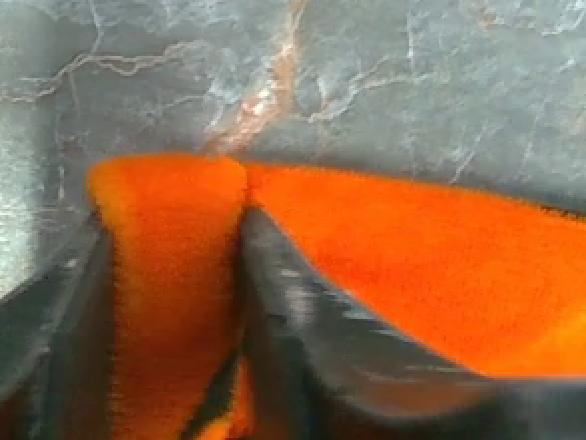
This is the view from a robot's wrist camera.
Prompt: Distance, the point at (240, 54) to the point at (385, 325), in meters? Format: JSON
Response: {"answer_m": 0.07}

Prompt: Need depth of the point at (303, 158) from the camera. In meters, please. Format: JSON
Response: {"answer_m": 0.16}

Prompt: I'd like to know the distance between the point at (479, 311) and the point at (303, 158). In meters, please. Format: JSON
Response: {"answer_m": 0.04}

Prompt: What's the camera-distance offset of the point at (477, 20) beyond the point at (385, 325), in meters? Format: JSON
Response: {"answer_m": 0.06}

